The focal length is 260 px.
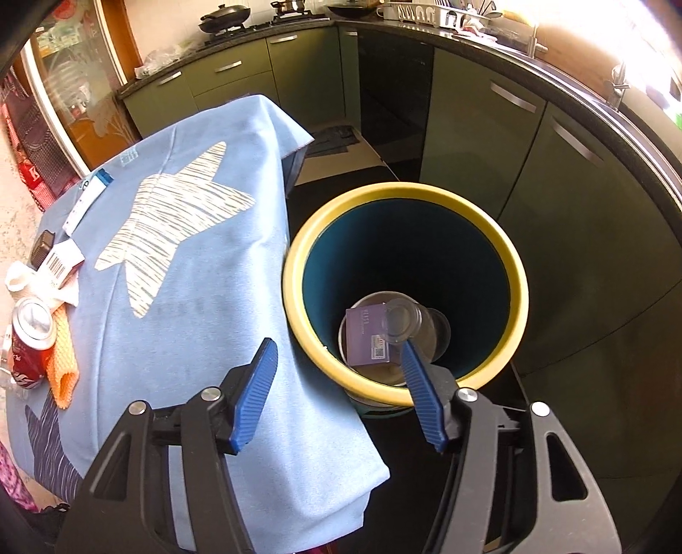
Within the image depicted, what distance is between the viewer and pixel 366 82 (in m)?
1.00

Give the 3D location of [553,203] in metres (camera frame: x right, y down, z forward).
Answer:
(0.448, -0.158, 0.394)

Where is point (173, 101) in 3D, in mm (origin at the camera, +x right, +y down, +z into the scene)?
(-928, -999, 1000)

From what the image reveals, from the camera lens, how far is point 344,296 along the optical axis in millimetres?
362

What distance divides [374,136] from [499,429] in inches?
55.33

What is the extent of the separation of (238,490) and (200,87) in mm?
1643

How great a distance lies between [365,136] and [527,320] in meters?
1.26

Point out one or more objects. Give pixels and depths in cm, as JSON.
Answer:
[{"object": "yellow-rimmed bin", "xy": [299, 273], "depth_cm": 23.9}]

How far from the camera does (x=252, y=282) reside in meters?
0.18

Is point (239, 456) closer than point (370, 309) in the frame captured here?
Yes

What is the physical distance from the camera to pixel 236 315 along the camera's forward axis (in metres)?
0.17

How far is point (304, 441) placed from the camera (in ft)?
0.47

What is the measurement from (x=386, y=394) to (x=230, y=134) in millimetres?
345

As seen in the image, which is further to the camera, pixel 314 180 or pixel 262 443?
pixel 314 180

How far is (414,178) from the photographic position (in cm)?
100.6

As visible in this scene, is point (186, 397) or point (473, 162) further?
point (473, 162)

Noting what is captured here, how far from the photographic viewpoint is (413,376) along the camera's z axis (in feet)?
0.31

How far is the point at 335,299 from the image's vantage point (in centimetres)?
34.5
